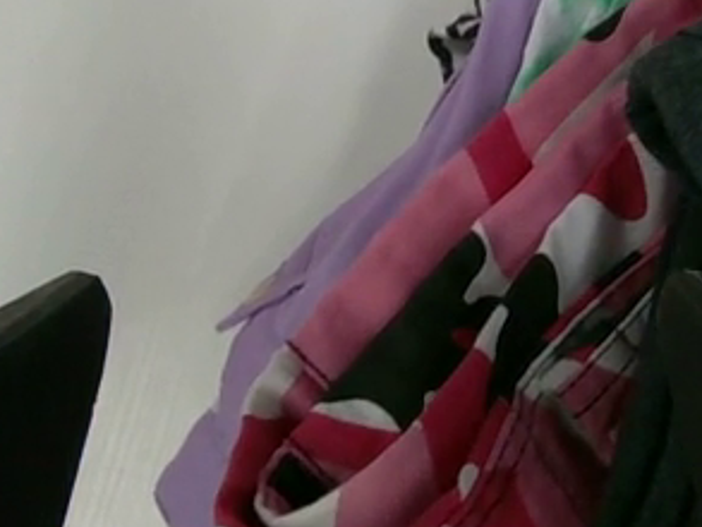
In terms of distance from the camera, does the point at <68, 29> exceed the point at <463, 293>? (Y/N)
Y

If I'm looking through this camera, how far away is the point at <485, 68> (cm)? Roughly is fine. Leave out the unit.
28

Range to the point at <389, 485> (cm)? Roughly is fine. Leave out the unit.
21

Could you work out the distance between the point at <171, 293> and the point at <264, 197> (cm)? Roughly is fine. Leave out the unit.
6

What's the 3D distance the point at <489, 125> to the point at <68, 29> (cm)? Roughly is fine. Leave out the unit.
28

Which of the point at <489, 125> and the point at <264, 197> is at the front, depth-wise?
point at <489, 125>

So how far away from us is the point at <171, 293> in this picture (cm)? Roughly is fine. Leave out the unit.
44

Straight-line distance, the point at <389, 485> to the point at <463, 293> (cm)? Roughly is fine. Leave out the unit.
5

